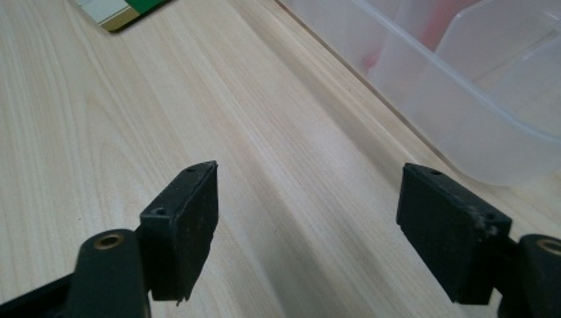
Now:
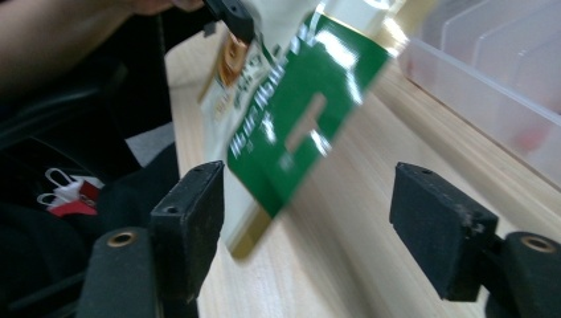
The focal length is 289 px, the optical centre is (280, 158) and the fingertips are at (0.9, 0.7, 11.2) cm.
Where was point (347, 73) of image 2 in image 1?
out of view
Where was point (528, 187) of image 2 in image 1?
[368, 106]
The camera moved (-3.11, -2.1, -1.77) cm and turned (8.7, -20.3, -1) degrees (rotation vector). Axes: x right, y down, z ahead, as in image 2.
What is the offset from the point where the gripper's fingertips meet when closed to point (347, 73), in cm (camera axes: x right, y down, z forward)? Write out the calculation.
Same point in image 1: out of view, so can't triangulate
Depth: about 11.5 cm
Right of the camera = (x - centre x) * depth / focal length = (347 - 280) * 11.5 / 289 = 2.7 cm
Down from the camera = (y - centre y) * depth / focal length = (73 - 158) * 11.5 / 289 = -3.4 cm
From the fingertips = (right, down, depth) - fingertips = (2.7, -3.4, 11.5) - (0.9, 0.7, 11.2) = (1.8, -4.1, 0.3) cm
Would the fingertips close on that exact spot? no
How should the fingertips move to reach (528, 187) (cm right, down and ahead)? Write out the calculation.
Same point in image 1: (368, 106)
Lens distortion: small
Without the rotation = (368, 106) rotated by (-8.7, 20.3, 1) degrees = (498, 148)
Disparity in y = 148 - 187 = -39 px
Pixels from centre = 148 - 158 = -10 px
Depth = (focal length * move down - pixels from centre * move ahead) / disparity = (289 * (-2.1) - (-10) * (-1.77)) / (-39) = (-606.9 - 17.7) / (-39) = -624.6 / (-39) = 16.0 cm
Right of the camera: about 13.9 cm
Down from the camera: about 1.6 cm
From the fingertips = (right, down, depth) - fingertips = (13.9, 1.6, 16.0) - (0.9, 0.7, 11.2) = (13.0, 0.9, 4.8) cm
Would the fingertips close on that exact spot? no
